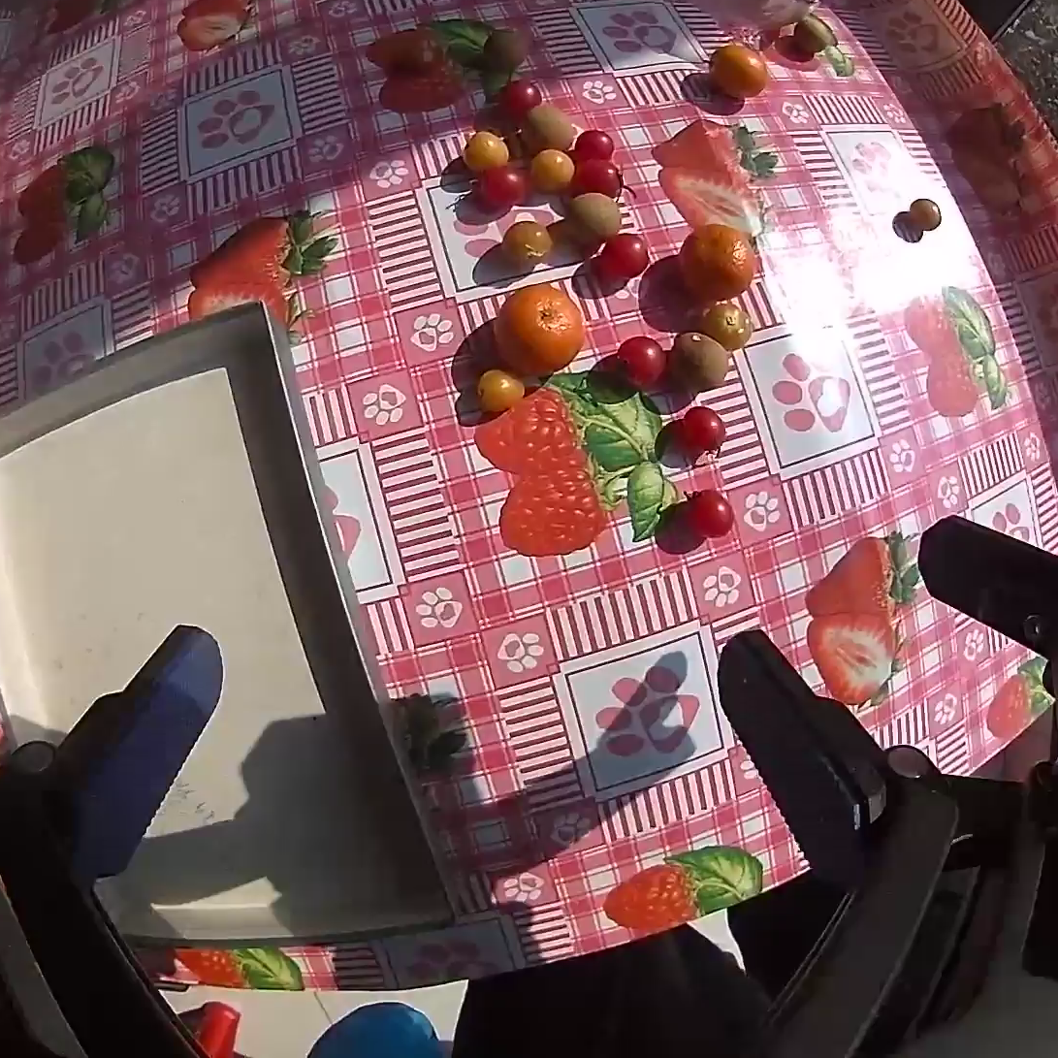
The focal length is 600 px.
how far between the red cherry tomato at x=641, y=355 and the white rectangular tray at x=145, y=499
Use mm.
Approx. 248 mm
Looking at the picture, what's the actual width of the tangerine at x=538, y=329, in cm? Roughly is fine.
Approx. 4 cm
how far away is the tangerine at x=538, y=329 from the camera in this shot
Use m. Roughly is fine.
Approx. 0.25 m
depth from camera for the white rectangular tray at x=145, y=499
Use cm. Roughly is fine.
Approx. 27 cm
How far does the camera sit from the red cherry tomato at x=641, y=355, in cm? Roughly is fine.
Approx. 26 cm
